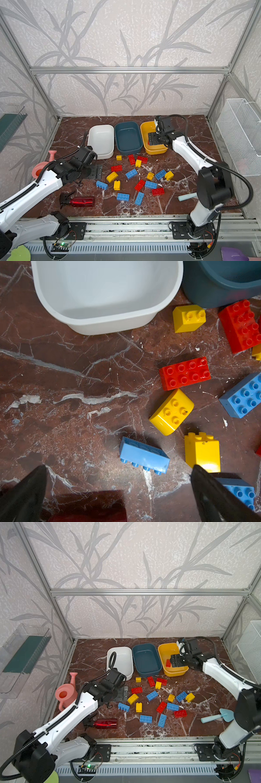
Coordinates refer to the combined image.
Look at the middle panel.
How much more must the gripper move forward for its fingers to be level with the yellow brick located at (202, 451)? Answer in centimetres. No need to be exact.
8 centimetres
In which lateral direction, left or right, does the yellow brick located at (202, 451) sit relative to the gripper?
Right
